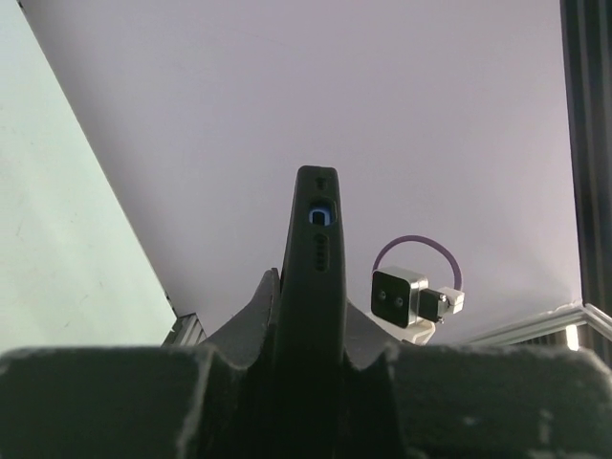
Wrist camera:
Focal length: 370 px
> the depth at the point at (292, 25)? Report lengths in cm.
71.1
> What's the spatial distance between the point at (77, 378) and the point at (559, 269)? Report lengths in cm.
108.4
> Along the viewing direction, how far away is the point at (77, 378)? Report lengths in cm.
3.3
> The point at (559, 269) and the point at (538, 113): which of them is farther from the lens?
point at (559, 269)
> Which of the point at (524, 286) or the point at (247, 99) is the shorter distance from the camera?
point at (247, 99)
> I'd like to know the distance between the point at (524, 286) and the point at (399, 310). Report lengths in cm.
77.5
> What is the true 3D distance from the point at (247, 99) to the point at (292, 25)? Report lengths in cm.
16.4
